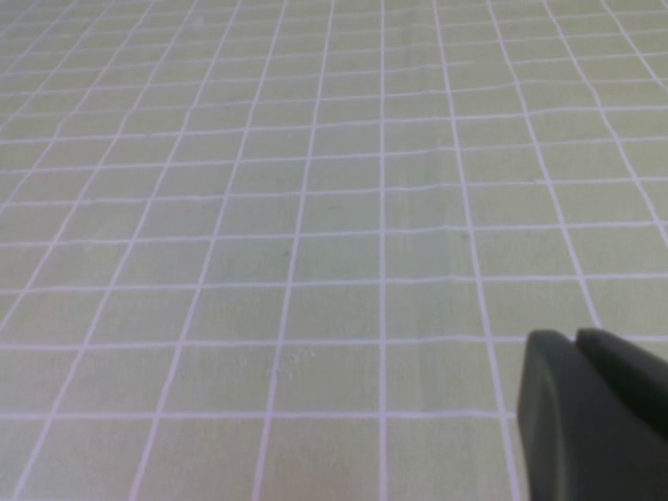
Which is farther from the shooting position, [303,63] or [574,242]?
[303,63]

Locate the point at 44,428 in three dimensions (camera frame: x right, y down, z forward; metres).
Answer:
(-0.127, 0.073, 0.283)

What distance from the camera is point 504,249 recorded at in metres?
0.336

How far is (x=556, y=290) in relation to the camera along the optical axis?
0.311 meters

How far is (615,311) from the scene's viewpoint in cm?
29.8

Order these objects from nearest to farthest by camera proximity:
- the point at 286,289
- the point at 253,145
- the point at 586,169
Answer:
the point at 286,289 → the point at 586,169 → the point at 253,145

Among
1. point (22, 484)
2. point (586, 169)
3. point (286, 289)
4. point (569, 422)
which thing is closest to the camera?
point (569, 422)

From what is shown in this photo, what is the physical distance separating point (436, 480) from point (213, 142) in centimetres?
29.2

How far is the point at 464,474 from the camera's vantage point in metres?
0.246

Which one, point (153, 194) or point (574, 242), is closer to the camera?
point (574, 242)

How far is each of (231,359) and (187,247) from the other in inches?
3.62

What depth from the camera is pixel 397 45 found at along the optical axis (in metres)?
0.532

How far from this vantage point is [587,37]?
50.6cm

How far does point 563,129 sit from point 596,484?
389 mm

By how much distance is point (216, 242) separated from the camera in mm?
366

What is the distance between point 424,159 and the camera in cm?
40.6

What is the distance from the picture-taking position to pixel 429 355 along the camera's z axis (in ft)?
0.950

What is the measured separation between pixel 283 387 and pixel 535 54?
34.9 centimetres

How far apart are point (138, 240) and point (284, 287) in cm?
10.2

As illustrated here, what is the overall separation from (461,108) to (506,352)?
220mm

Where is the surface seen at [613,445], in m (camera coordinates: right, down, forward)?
(0.032, 0.021, 0.072)

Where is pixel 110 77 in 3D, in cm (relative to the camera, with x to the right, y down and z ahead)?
(-18.8, -15.9, 54.3)

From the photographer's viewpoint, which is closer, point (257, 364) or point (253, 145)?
point (257, 364)
